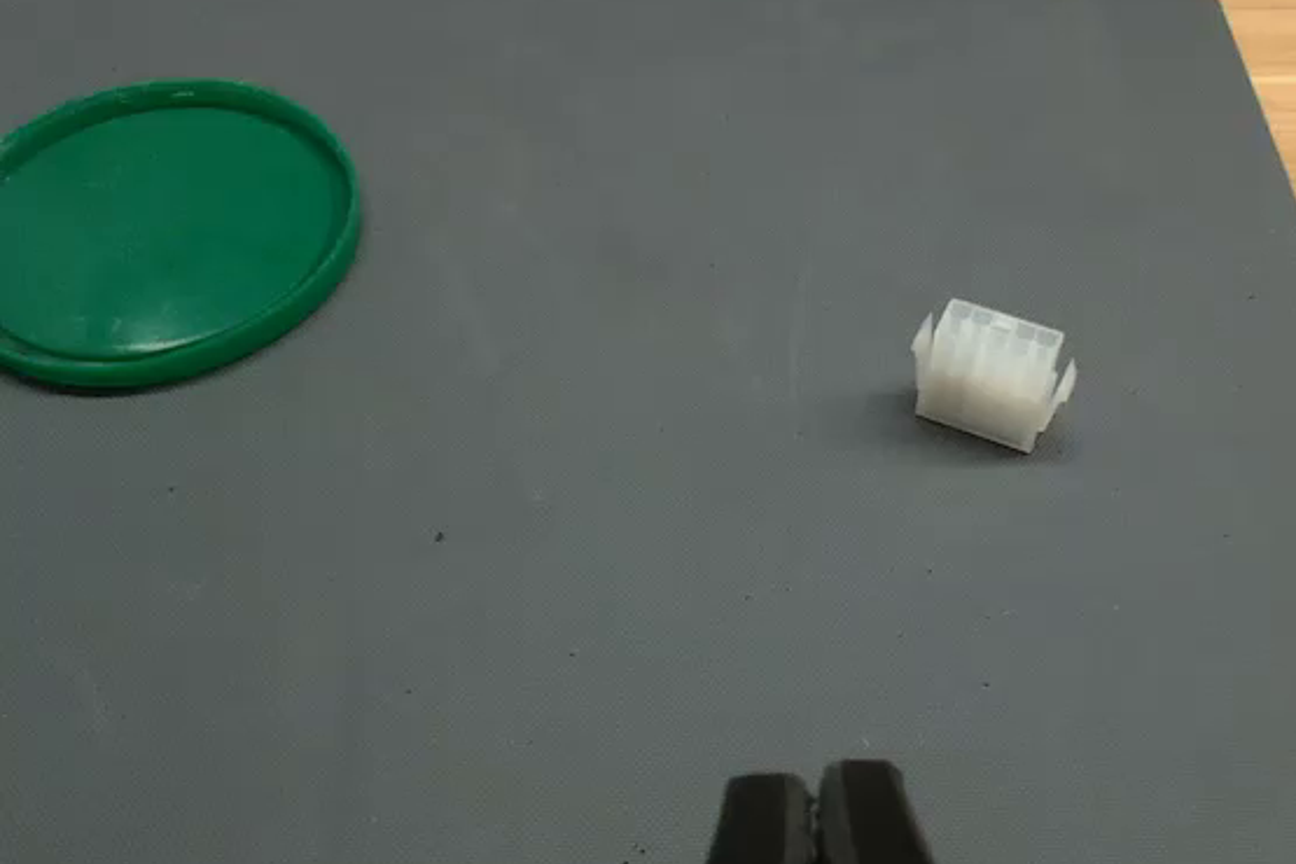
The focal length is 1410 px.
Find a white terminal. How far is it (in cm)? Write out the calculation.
Location: (993, 379)
Edge pixels: (912, 349), (1065, 399)
Size in the image = sqrt((1065 - 912)^2 + (399 - 349)^2) = 161 px
Physical size ≈ 3.1 cm
Depth = focal length * physical size / size in the image = 1410 * 3.1 / 161 = 27.1 cm
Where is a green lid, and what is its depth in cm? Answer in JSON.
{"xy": [164, 230], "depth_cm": 30.7}
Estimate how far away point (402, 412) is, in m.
0.28
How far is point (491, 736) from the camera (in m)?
0.24
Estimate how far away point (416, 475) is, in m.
0.28
